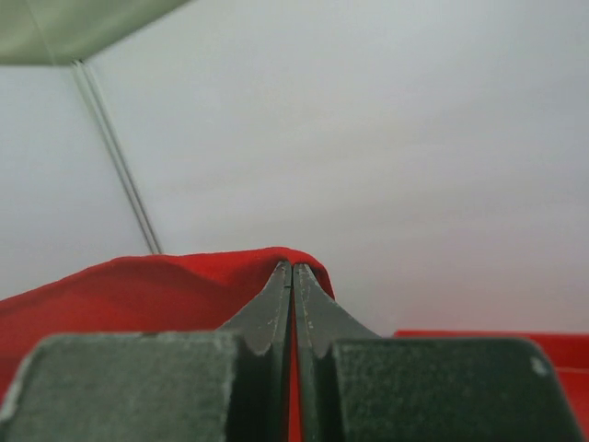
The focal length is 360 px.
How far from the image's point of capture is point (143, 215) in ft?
3.467

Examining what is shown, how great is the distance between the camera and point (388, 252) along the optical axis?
0.804 metres

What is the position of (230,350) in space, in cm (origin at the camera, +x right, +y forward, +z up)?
(-0.6, 3.5, -1.2)

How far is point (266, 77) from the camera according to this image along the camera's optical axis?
0.772 m

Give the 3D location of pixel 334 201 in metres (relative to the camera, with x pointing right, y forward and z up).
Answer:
(0.089, 0.812, 0.052)

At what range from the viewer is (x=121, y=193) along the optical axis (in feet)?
3.311

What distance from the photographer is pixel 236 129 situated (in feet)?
2.773

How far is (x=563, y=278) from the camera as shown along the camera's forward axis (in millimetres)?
679

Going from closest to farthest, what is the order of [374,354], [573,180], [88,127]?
[374,354], [573,180], [88,127]

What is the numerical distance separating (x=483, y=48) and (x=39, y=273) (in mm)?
1012

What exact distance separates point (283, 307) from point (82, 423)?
0.225 feet

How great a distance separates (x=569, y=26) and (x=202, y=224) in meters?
0.866

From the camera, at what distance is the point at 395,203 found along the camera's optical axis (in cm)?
75.7

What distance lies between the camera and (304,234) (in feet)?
2.874

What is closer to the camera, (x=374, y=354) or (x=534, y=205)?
(x=374, y=354)

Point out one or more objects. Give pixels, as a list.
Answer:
- red cloth (139, 285)

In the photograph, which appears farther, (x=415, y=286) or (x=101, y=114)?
(x=101, y=114)

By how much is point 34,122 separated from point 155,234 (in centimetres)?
41.3
